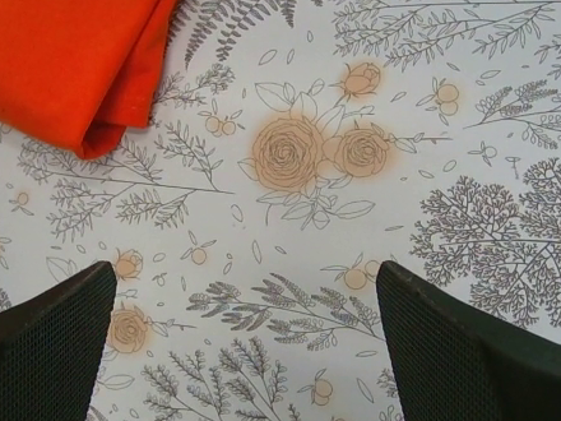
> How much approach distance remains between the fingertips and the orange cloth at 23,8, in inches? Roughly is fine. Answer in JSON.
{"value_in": 8}
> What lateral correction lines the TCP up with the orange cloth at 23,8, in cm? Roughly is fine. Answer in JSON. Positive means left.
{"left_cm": 13}
